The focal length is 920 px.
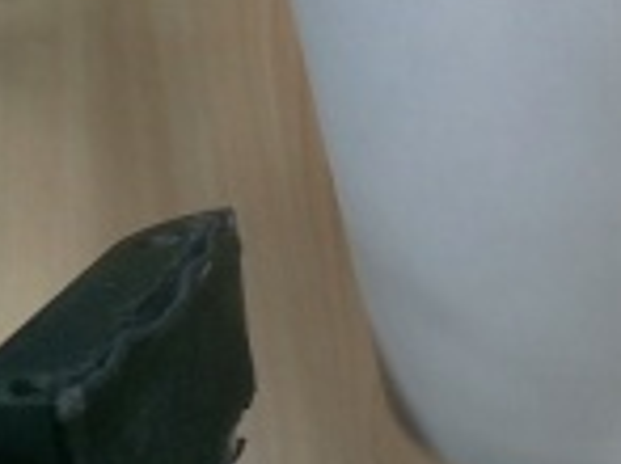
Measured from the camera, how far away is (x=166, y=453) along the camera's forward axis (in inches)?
3.30

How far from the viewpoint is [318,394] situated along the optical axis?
0.716ft

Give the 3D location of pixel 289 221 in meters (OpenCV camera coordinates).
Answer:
(-0.004, -0.003, 0.254)

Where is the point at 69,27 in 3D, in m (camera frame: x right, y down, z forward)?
(-0.080, -0.071, 0.343)

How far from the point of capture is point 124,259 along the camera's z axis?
0.092 metres

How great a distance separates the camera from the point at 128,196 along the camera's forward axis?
281 millimetres

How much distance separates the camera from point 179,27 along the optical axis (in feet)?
1.059

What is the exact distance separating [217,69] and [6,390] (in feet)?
0.785

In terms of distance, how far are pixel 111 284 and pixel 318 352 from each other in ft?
0.466

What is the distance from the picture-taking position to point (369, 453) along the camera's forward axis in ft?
0.672

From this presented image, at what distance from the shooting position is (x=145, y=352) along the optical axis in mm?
79

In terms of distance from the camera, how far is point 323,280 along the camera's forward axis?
238mm

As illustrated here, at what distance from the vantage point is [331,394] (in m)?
0.217

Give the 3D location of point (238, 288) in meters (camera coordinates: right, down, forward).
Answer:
(-0.007, 0.006, 0.099)
